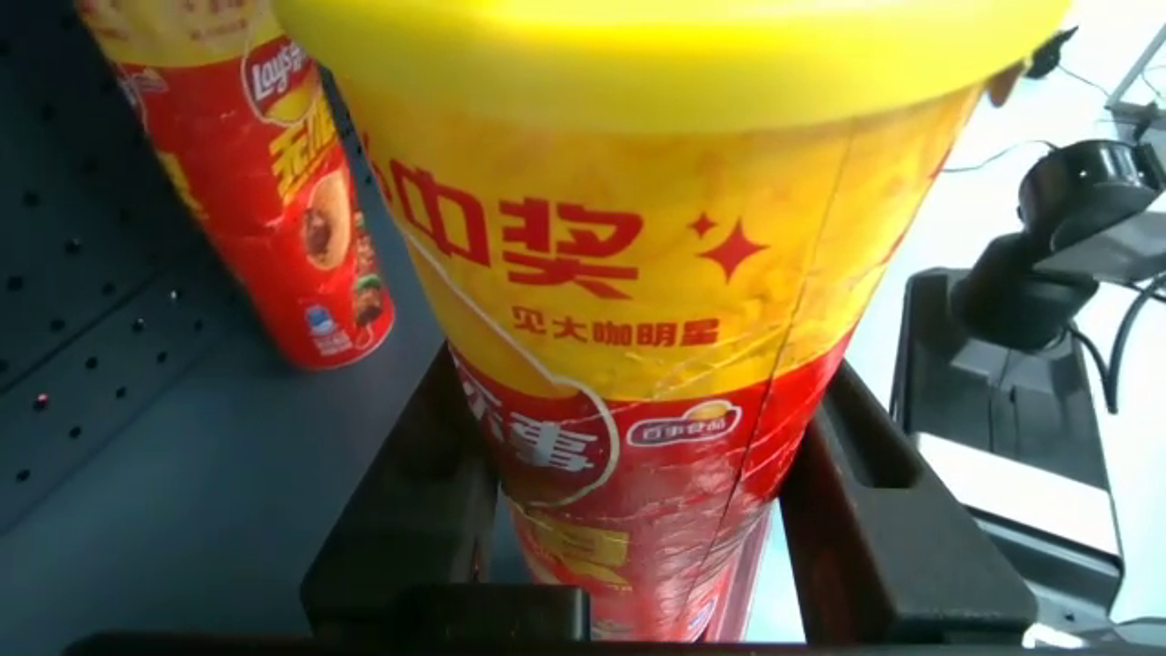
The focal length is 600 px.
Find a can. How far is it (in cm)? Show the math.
Position in the image: (299, 183)
Edges: (183, 199), (333, 117)
Span in pixels = sqrt((333 - 183)^2 + (199 - 117)^2) = 171 px
Real span ≈ 6.8 cm
Depth = focal length * real span / span in pixels = 600 * 6.8 / 171 = 23.9 cm
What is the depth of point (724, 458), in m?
0.07
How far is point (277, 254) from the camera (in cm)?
25.6
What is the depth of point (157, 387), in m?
0.32
